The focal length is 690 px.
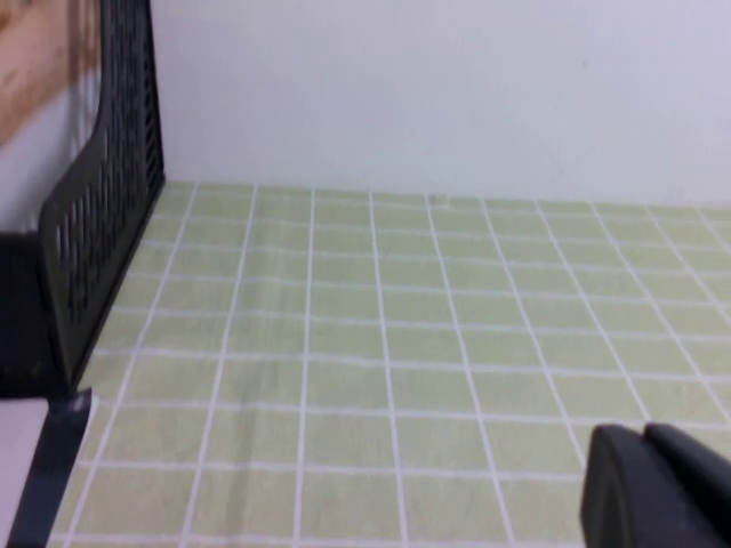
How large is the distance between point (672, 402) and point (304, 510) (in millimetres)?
238

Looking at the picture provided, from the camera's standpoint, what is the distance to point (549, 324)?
18.69 inches

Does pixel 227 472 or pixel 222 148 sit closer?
pixel 227 472

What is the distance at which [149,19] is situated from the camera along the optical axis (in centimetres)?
51.8

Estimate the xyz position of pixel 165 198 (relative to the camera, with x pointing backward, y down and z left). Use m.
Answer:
(-0.569, -0.069, 0.157)

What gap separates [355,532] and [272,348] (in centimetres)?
13.7

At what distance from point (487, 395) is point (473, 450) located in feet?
0.154

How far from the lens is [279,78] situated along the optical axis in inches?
22.01

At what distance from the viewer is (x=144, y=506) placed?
0.316 metres

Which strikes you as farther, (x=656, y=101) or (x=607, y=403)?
(x=656, y=101)

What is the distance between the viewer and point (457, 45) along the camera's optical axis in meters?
0.553

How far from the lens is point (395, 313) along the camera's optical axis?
468mm

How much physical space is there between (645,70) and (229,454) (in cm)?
46.2

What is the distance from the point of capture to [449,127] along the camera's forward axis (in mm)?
593

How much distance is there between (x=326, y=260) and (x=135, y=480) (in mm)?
232

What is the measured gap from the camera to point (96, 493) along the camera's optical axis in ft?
1.041

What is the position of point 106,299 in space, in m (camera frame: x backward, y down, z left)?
(-0.433, 0.011, 0.155)

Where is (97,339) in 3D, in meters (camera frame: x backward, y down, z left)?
(-0.409, 0.034, 0.152)

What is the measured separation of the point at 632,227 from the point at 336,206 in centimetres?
26.0

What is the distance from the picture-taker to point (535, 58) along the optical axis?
1.853ft

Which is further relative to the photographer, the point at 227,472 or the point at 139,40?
the point at 139,40
